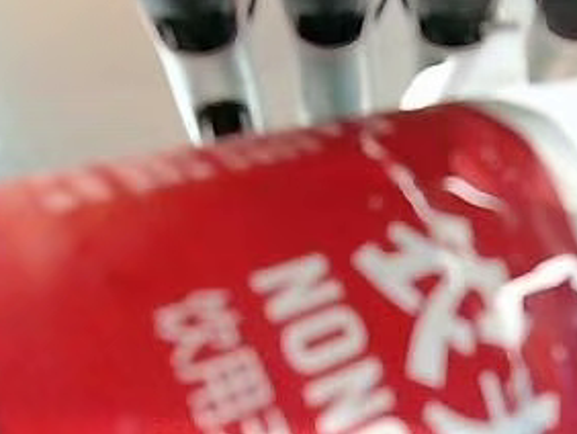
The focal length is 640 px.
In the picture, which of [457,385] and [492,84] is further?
[492,84]

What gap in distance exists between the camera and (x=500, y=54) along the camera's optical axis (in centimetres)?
12.0

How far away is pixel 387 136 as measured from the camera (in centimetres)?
8.6

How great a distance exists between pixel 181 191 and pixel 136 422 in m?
0.028

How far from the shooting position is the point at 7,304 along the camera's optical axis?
68 mm

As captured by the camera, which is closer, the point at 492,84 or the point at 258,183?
the point at 258,183

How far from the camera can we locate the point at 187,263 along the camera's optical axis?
73 mm

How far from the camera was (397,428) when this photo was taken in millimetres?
67

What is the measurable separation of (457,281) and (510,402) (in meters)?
0.016

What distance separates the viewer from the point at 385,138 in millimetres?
86

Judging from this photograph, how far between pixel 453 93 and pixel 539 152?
0.127 ft

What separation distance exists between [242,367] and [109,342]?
1.3 cm

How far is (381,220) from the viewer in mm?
77

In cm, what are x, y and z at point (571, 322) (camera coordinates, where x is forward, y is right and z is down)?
(7.7, 3.6, 1.3)

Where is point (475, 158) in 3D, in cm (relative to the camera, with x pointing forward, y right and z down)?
(8.3, 2.4, -0.8)

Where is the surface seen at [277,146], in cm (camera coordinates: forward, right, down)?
(8.6, -0.1, -0.9)

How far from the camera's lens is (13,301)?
0.224 feet

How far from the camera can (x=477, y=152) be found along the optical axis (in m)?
0.084

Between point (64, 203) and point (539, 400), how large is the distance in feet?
0.196
